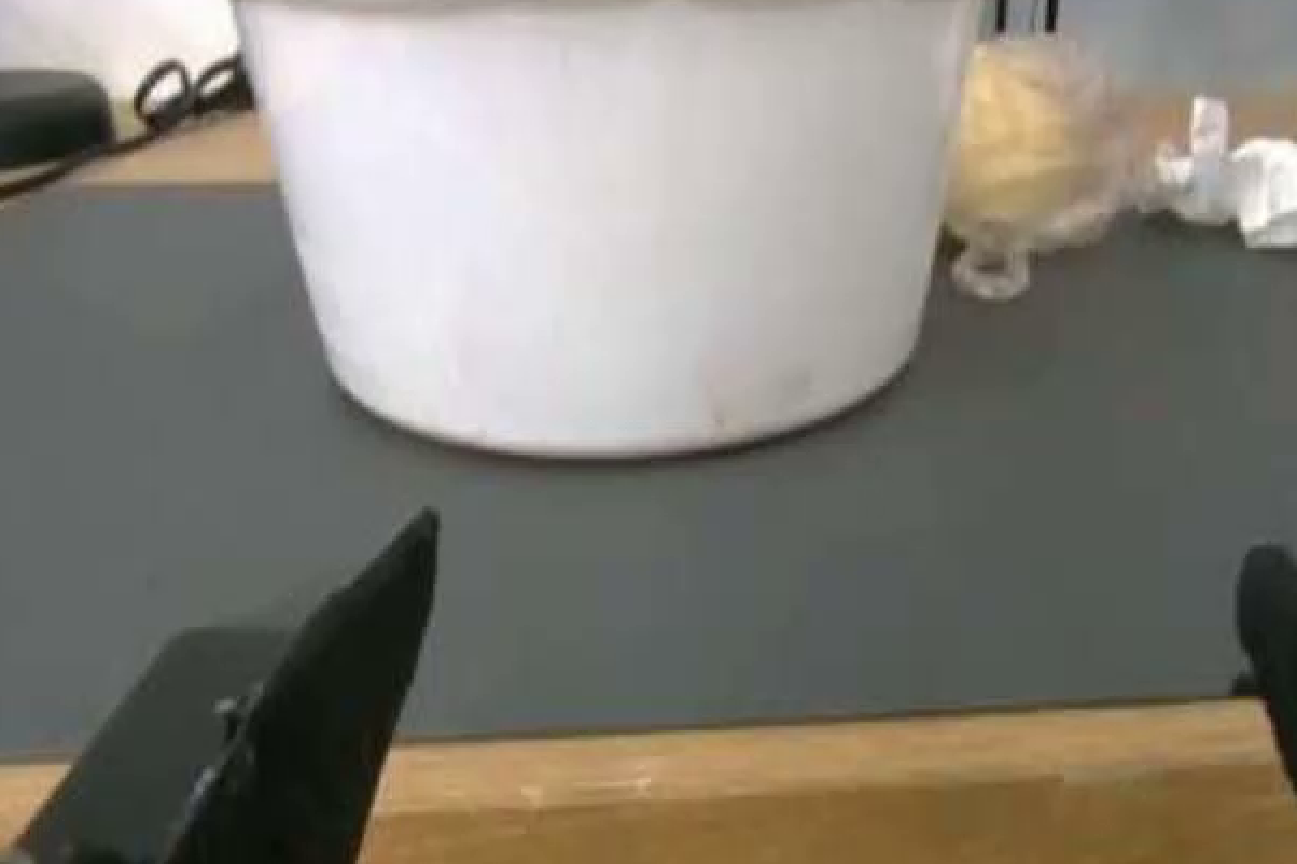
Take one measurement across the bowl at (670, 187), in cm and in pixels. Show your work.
Real size ~ 17.3 cm
Edge pixels: (276, 174), (944, 196)
Size in pixels = sqrt((944 - 276)**2 + (196 - 174)**2) = 668 px
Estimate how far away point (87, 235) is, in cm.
44.2
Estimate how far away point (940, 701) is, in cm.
19.7
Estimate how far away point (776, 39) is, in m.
0.223
